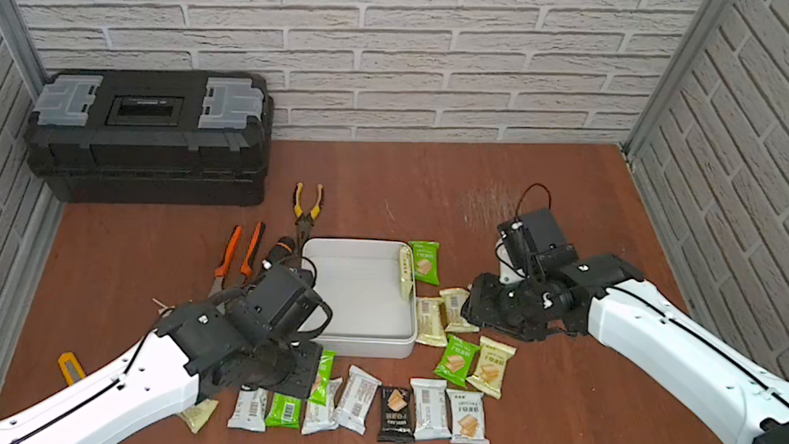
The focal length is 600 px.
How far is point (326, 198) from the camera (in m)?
1.14
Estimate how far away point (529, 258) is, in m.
0.67
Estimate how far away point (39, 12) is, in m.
1.04
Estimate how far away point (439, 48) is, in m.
1.09
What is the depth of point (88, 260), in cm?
105.6
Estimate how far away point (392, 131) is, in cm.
125.0
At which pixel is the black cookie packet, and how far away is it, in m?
(396, 405), 0.873 m
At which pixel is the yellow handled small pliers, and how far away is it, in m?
(303, 226), 1.094 m
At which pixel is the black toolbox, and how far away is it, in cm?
(167, 138), 100.3 cm
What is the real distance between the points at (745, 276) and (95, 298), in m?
1.06
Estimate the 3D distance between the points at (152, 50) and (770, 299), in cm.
108.7
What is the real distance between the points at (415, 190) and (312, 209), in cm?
20.8
